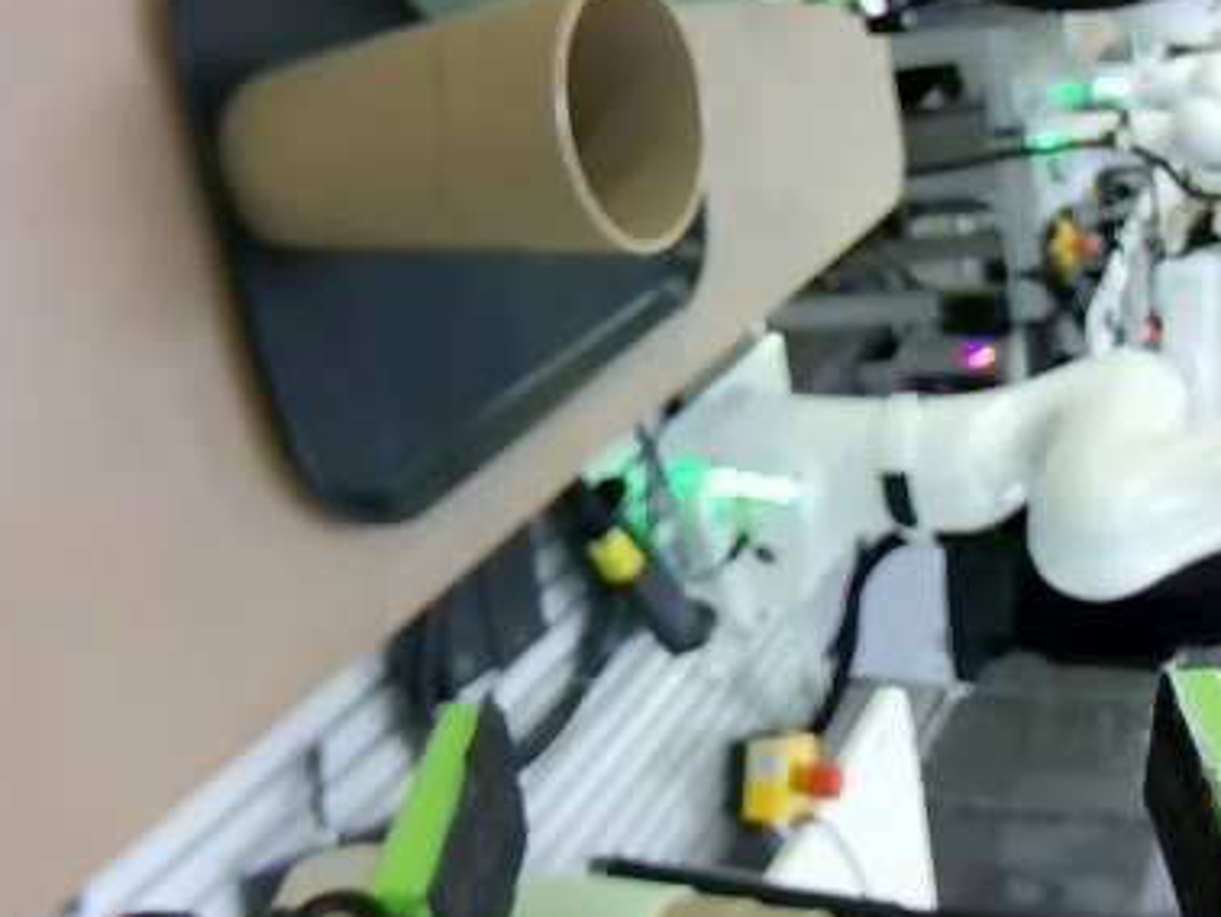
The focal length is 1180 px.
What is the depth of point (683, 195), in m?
0.374
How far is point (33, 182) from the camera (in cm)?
32.4
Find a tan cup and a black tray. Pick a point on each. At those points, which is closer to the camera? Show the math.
Tan cup: at (531, 121), depth ~ 31.4 cm
Black tray: at (408, 363), depth ~ 48.0 cm
Compare the depths: 31.4 < 48.0
Closer to the camera: tan cup
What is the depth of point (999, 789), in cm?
384.8
